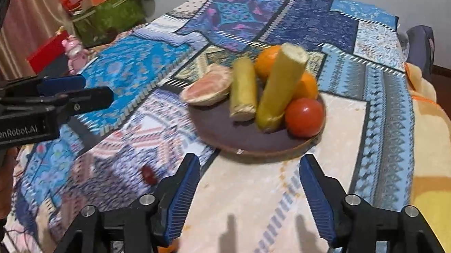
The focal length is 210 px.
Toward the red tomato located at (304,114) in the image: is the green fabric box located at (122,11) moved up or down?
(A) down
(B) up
A
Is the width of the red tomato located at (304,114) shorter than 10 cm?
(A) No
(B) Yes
B
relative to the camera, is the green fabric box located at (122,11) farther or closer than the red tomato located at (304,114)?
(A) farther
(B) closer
A
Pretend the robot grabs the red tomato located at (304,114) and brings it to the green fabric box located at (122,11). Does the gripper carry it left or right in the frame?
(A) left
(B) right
A
